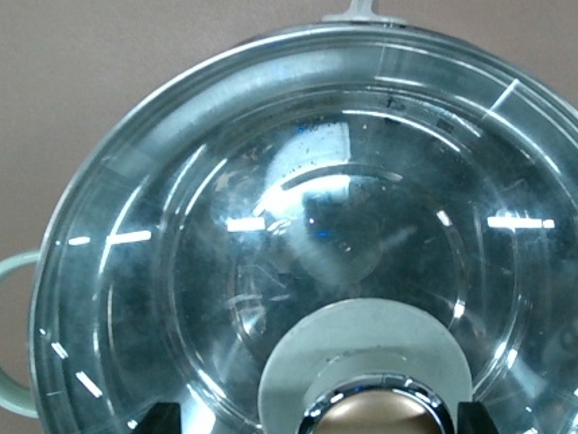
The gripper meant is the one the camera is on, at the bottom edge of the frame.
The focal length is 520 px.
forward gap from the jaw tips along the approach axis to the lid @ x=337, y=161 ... 3.8 cm
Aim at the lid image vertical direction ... Up
